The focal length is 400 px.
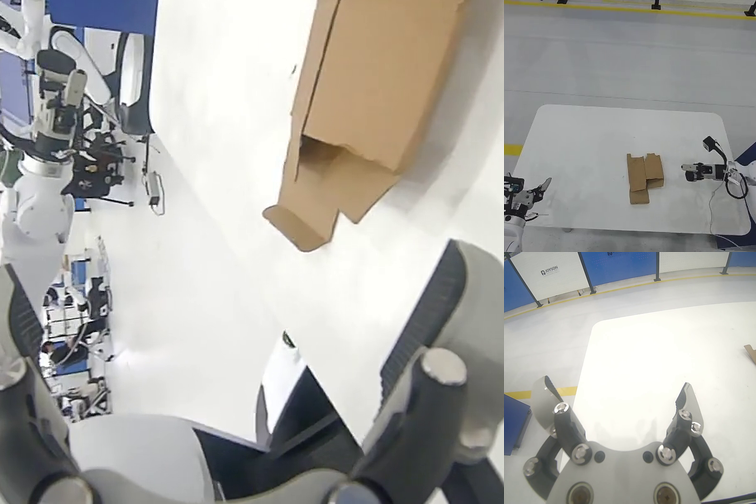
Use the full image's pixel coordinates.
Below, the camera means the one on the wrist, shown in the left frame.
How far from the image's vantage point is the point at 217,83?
1.548ft

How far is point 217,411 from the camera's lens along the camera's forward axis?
2.098 meters

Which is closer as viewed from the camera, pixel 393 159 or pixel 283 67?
pixel 393 159

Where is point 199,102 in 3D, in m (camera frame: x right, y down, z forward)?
(-0.065, -0.203, 0.526)

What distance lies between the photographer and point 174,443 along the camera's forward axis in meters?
0.519

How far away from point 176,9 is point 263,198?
1.260 feet

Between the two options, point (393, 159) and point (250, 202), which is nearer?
point (393, 159)

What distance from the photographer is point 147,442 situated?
520mm

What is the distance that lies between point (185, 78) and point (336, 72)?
1.220ft

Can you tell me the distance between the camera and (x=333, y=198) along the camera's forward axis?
30.2 centimetres

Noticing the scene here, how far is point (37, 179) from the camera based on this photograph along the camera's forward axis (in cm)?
57.4

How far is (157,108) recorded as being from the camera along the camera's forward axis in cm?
70.1

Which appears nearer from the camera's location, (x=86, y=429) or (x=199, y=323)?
(x=86, y=429)

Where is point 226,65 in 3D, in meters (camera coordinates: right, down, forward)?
(-0.023, -0.216, 0.450)

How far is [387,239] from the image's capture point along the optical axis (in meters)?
0.266

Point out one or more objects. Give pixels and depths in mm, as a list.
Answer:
- carton (383, 66): 222 mm

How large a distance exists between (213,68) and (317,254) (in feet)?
0.958

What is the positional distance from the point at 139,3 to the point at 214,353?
167.2 centimetres
